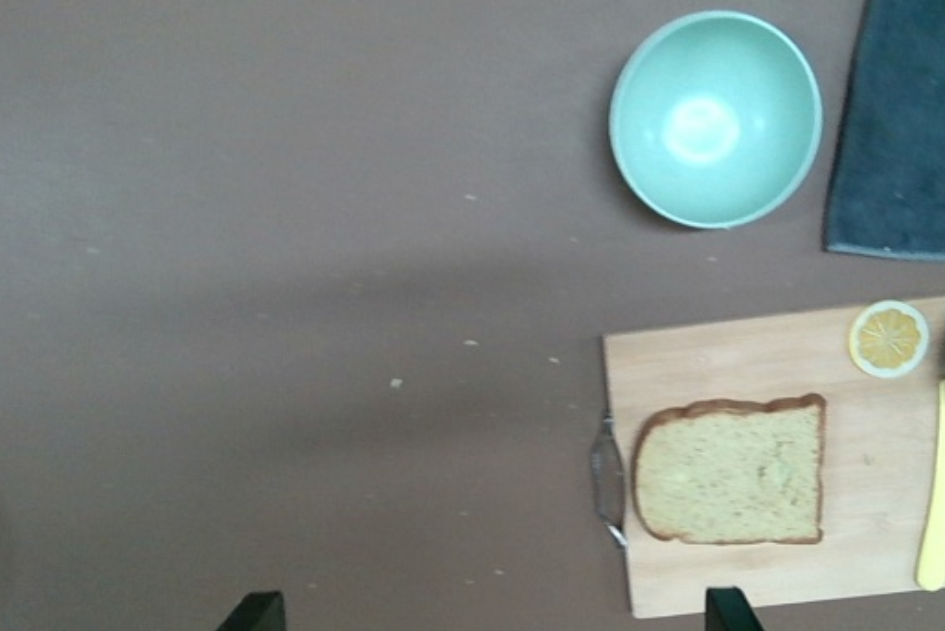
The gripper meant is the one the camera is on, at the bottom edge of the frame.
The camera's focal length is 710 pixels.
Find: distance between gripper tips and the slice @ (727, 468). (in centimeters)
Answer: 41.1
Along the approach direction, how far is the blue bowl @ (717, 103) past the fingertips? (in centimeters)
Answer: 34.5
Up or down, in the image from the gripper's camera, to point the fingers at the blue bowl?
Answer: up
What's the along-axis gap between the gripper tips and the cutting board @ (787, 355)? (in centimeters)
Answer: 36.4
Before approaching the cutting board, how far must I move horizontally and vertically to be lined up? (in centimeters) Use signs: + is left and down.
Answer: -19.4, -0.7
